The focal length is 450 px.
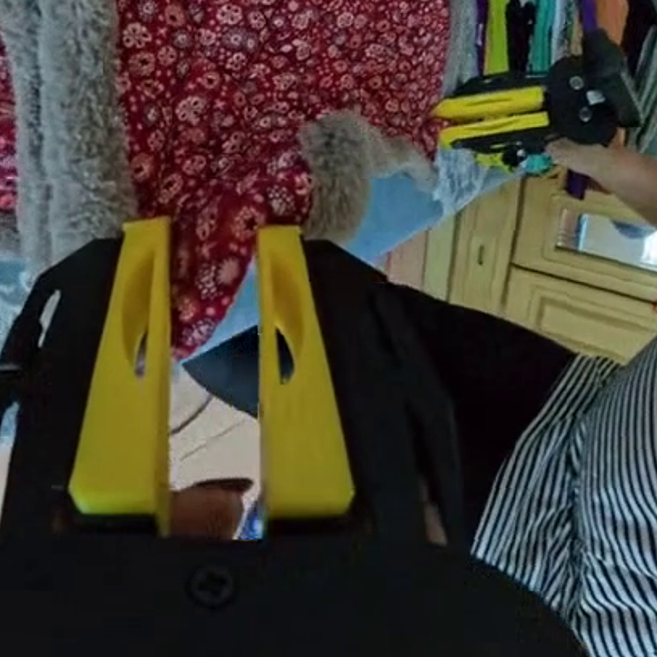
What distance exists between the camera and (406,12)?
10.41 inches

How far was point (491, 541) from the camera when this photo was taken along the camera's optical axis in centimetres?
35.0

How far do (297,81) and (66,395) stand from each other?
0.730 ft

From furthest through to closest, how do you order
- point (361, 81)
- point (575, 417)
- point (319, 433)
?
point (575, 417)
point (361, 81)
point (319, 433)

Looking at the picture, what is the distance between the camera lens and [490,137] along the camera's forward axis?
1.157ft

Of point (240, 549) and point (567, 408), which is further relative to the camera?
point (567, 408)

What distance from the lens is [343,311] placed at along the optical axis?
98 mm

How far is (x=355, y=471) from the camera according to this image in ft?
0.243

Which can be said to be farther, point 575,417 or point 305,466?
point 575,417

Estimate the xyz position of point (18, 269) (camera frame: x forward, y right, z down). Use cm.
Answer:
(19.0, -15.5, -2.5)

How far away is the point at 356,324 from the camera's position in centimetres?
9.5

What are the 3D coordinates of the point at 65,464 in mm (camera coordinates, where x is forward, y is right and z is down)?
(63, -40, 23)

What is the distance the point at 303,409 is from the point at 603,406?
1.253 ft

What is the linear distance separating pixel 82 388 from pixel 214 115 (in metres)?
0.173

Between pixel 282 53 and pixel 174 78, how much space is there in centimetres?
7.2

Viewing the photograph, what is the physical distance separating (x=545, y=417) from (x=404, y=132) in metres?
0.276

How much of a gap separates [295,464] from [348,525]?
13 mm

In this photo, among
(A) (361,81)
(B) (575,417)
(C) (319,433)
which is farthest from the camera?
(B) (575,417)

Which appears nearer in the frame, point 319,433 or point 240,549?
point 240,549

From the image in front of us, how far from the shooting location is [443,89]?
13.30 inches

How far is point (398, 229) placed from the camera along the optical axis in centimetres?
45.1

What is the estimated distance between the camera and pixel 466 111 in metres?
0.343

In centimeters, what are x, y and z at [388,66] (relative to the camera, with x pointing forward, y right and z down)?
(27.9, 4.9, -17.5)
